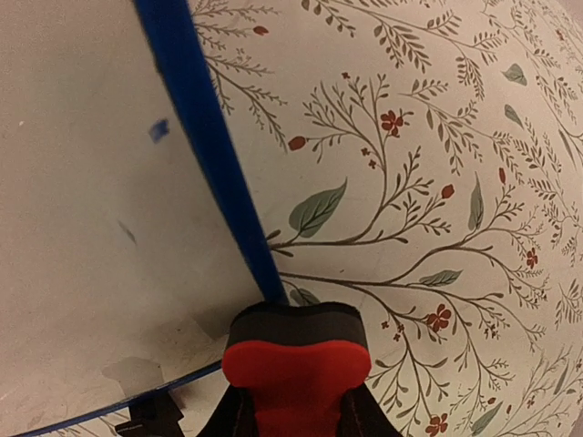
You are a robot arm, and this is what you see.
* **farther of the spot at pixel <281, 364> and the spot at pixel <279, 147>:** the spot at pixel <279, 147>
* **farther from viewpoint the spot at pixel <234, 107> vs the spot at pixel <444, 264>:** the spot at pixel <444, 264>
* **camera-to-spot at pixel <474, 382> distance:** 154 mm
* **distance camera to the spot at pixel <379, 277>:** 141 mm
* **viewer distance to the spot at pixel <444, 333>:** 149 mm
